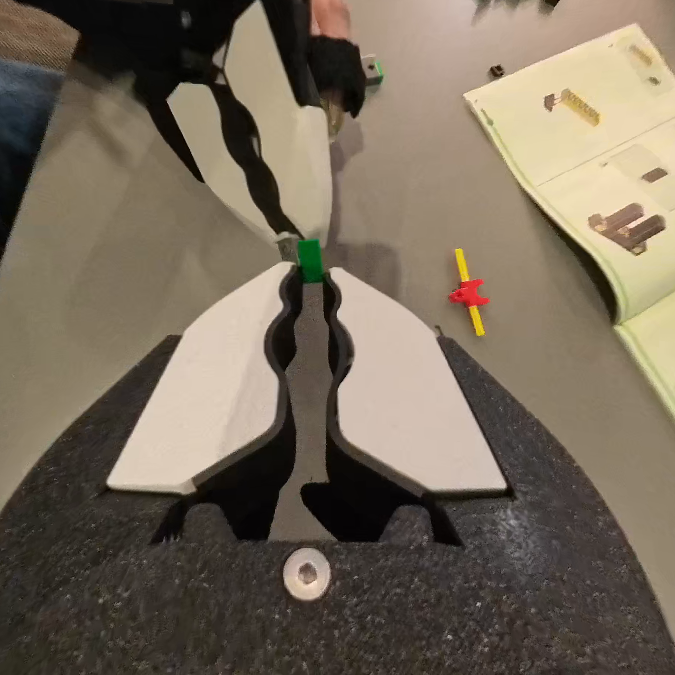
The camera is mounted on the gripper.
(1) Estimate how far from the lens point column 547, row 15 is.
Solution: 30.2 centimeters
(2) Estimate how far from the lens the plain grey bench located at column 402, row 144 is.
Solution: 26.3 centimeters
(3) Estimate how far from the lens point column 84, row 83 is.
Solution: 22.4 centimeters
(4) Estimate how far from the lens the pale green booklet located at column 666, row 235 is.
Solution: 27.1 centimeters
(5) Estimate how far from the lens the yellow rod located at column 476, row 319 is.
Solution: 25.0 centimeters
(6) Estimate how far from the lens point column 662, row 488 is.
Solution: 26.7 centimeters
